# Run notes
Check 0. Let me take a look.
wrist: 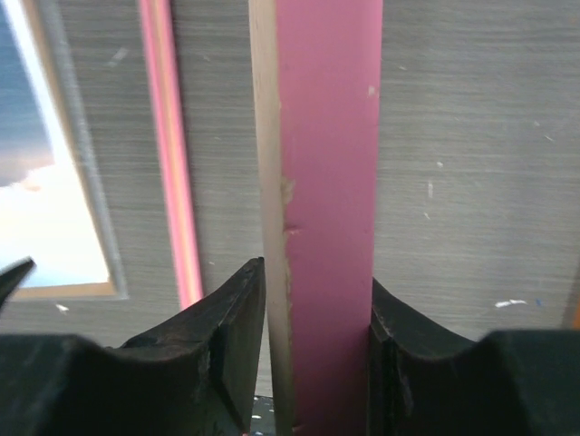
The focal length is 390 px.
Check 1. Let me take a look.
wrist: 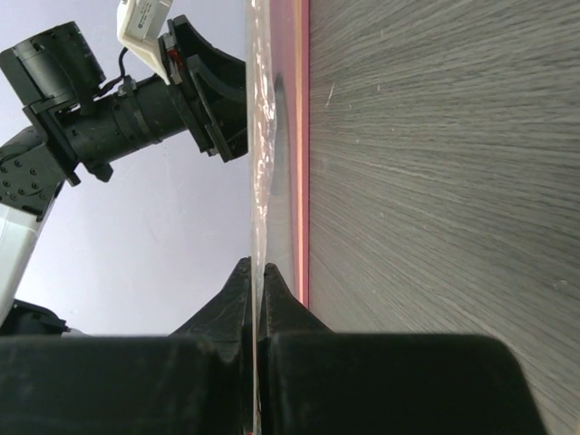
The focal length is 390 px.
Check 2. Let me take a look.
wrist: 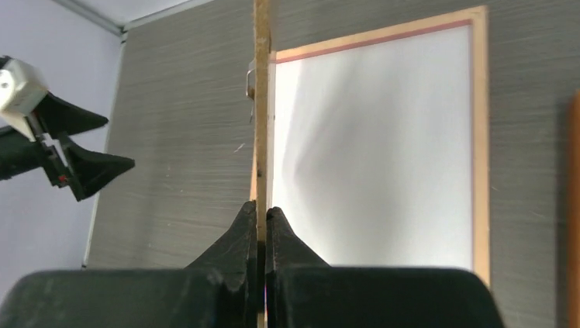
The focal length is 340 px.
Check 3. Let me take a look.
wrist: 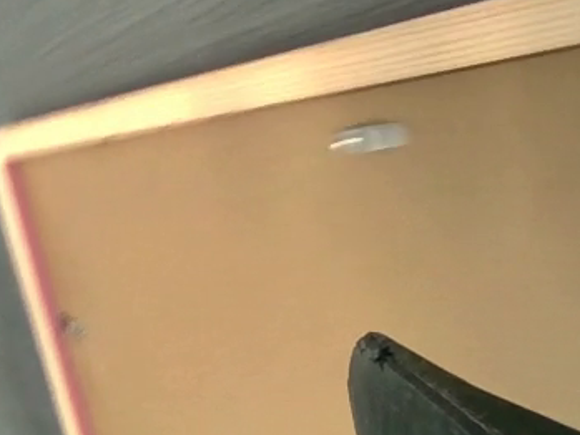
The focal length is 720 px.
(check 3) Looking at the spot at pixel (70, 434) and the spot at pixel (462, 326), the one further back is the spot at pixel (70, 434).
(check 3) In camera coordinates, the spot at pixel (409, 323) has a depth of 25.4 centimetres.
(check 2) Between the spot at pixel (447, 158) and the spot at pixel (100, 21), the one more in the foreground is the spot at pixel (447, 158).
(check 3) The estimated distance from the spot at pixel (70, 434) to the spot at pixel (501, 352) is 28.4 centimetres.
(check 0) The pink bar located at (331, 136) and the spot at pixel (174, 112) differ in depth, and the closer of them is the pink bar located at (331, 136).
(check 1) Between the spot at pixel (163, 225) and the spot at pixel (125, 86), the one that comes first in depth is the spot at pixel (125, 86).
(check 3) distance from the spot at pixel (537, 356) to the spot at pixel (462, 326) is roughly 2.4 centimetres
